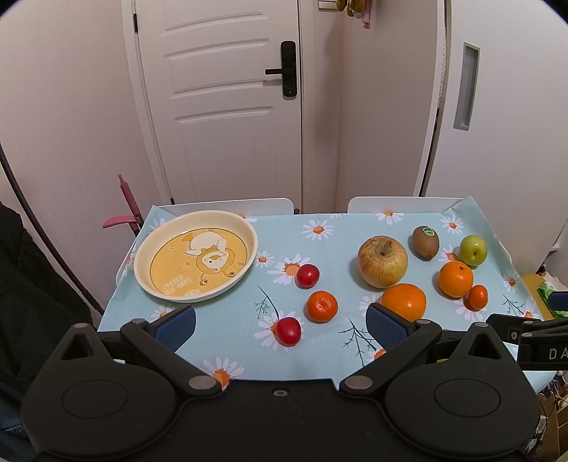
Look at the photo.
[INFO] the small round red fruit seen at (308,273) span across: 3.2cm
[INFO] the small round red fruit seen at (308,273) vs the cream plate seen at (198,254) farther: the cream plate
